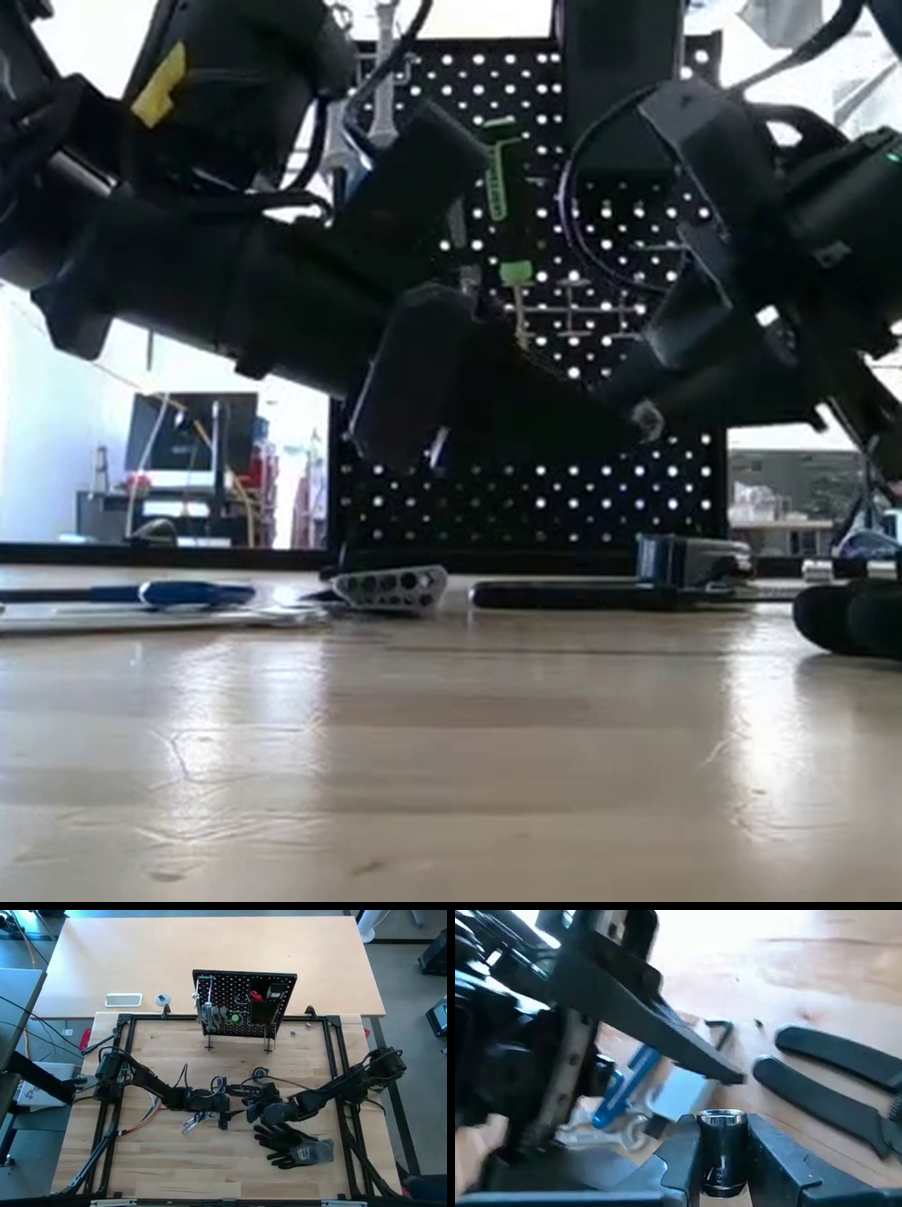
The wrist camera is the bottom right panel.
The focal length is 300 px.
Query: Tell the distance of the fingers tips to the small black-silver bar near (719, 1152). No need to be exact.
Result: roughly 18 mm
